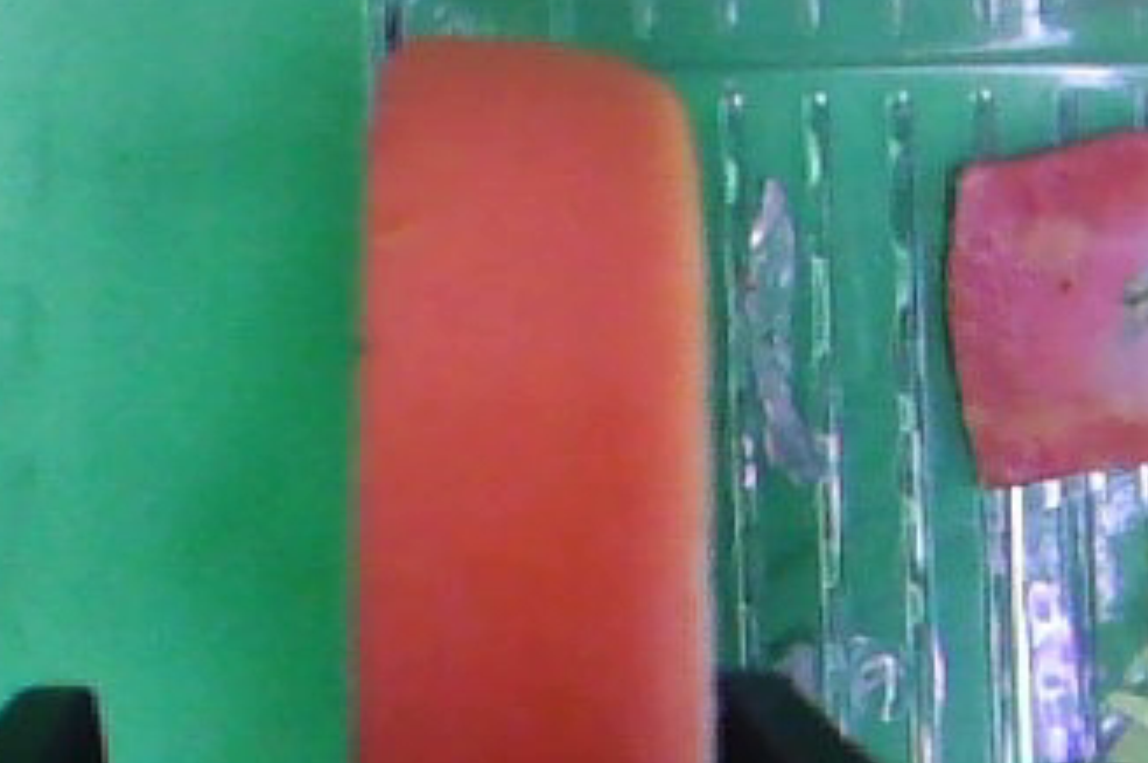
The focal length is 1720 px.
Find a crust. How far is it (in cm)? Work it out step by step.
Position in the image: (533, 463)
Edge pixels: (351, 652), (708, 652)
Span in the image = 708 - 351 = 357 px
True span ≈ 2.0 cm
Distance from the camera = focal length · true span / span in the image = 1720 · 2.0 / 357 = 9.6 cm
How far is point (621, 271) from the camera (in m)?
0.097
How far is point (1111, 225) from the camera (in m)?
0.226
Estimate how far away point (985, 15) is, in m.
0.227
